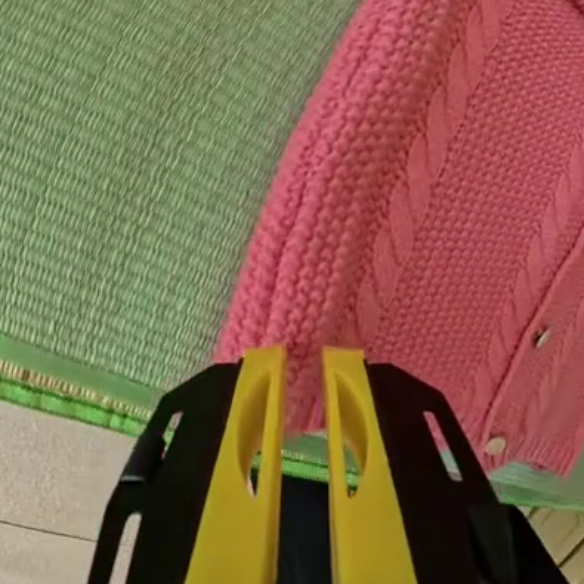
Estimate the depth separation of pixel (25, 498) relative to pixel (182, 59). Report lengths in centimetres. 52.0 cm
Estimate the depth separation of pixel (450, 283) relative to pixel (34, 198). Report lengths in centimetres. 7.9 cm
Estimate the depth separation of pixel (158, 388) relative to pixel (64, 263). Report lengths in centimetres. 2.7 cm
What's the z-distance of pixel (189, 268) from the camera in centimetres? 19.8 cm
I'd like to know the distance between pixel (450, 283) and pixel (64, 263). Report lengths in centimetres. 21.2 cm
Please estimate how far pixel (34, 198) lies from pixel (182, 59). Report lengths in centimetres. 9.0 cm
